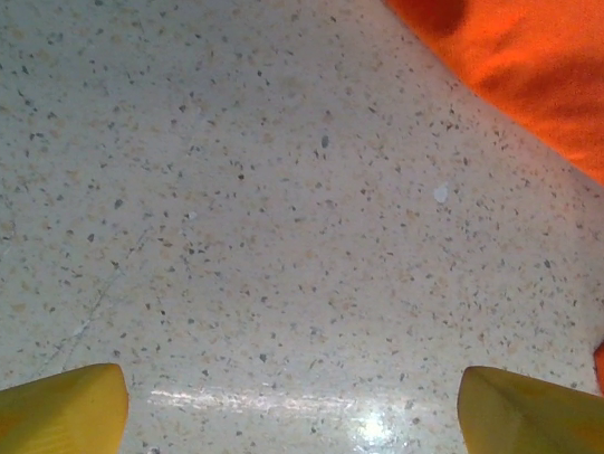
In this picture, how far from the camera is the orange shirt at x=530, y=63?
191 millimeters.

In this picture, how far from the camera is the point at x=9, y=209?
175 millimeters.

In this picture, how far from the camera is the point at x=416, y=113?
206 millimeters.

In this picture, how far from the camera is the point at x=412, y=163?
209 millimeters.

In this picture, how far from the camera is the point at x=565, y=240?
232 millimeters.

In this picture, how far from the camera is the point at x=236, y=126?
190 millimeters.

